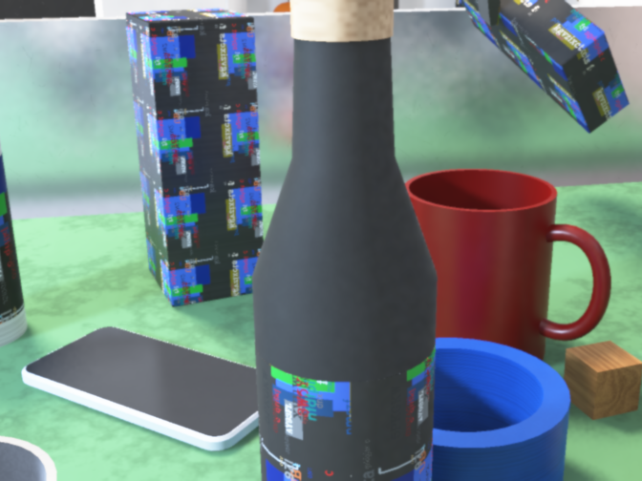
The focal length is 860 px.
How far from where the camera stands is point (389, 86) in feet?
0.828

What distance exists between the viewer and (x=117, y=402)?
460mm

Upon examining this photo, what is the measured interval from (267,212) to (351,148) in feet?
1.790

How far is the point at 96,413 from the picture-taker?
46.5cm

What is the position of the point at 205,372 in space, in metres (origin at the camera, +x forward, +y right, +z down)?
(0.489, -0.065, 0.075)

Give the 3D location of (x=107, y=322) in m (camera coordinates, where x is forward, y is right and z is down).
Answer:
(0.574, -0.142, 0.054)

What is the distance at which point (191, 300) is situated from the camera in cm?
59.8

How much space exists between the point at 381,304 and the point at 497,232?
8.70 inches

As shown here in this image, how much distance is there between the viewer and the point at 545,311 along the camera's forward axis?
1.640 feet

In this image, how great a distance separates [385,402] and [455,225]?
8.40 inches

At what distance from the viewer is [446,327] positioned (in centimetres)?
48.5

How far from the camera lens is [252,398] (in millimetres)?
461

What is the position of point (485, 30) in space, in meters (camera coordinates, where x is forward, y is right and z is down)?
(0.779, 0.150, -0.191)

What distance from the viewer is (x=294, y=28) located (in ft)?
0.811

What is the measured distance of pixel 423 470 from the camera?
0.939 feet

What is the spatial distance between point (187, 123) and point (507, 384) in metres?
0.269

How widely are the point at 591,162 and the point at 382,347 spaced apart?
739mm

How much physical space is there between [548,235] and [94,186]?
52.5cm
